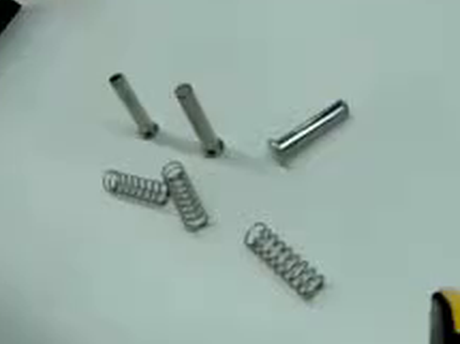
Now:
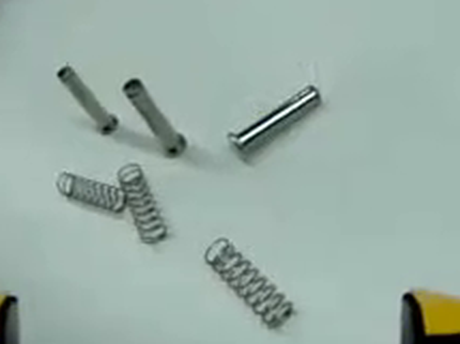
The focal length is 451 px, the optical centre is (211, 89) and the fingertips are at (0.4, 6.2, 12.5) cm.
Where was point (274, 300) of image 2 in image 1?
[308, 274]
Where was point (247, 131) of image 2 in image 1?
[285, 138]
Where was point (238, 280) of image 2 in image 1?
[275, 259]
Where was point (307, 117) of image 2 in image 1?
[337, 128]
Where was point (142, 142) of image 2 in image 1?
[182, 145]
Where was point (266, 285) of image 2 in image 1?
[300, 261]
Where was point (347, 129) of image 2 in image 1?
[373, 140]
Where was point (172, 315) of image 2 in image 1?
[213, 292]
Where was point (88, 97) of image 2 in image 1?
[135, 102]
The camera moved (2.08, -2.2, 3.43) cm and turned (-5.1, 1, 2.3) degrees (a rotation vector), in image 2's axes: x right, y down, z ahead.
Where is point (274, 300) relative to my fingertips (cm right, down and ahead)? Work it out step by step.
Same point in image 1: (308, 274)
Lens distortion: large, but it mostly cancels out here
Corrected for the turn = (308, 274) rotated by (5.1, -1, -2.3) degrees = (303, 224)
Shift in y = 224 - 300 = -76 px
Pixels from centre = 224 - 89 = 135 px
Depth = (focal length × move down - pixels from centre × move ahead) / shift = (451 × (-2.2) - 135 × 3.43) / (-76) = (-992.2 - 463.05) / (-76) = -1455.25 / (-76) = 19.1 cm
Right of the camera ≈ 2.9 cm
Down from the camera ≈ 9.7 cm
Offset = (right, down, depth) - fingertips = (2.9, 9.7, 19.1) - (0.4, 6.2, 12.5) = (2.5, 3.5, 6.6) cm
If I closed now, would that point be between the fingertips? no
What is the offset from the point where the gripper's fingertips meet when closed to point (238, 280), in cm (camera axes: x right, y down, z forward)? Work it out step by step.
Same point in image 1: (275, 259)
Lens distortion: large, but it mostly cancels out here
Corrected for the turn = (275, 259) rotated by (5.1, -1, -2.3) degrees = (271, 212)
Shift in y = 212 - 280 = -68 px
Pixels from centre = 212 - 89 = 123 px
Depth = (focal length × move down - pixels from centre × move ahead) / shift = (451 × (-2.2) - 123 × 3.43) / (-68) = (-992.2 - 421.89) / (-68) = -1414.09 / (-68) = 20.8 cm
Right of the camera ≈ 1.3 cm
Down from the camera ≈ 9.4 cm
Offset = (right, down, depth) - fingertips = (1.3, 9.4, 20.8) - (0.4, 6.2, 12.5) = (0.9, 3.2, 8.3) cm
If I closed now, would that point be between the fingertips? no
